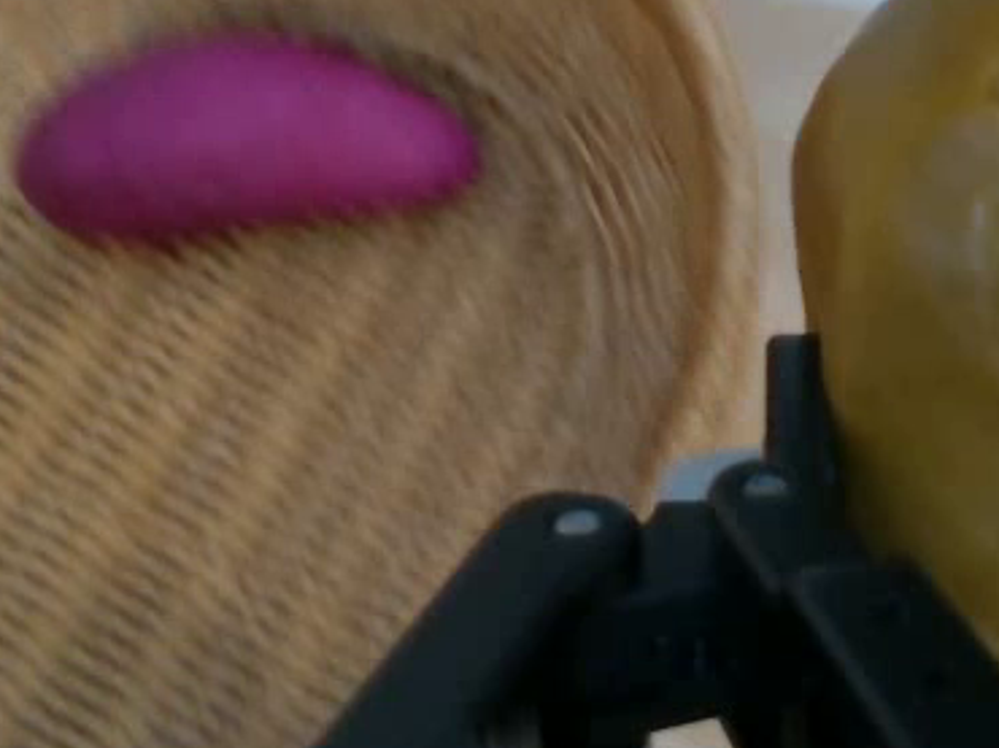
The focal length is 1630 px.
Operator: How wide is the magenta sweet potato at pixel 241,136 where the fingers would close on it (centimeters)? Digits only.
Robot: 4.9
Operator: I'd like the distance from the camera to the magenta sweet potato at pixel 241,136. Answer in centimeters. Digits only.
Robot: 40.0
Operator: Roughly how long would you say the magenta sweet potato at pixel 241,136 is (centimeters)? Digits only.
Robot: 10.6
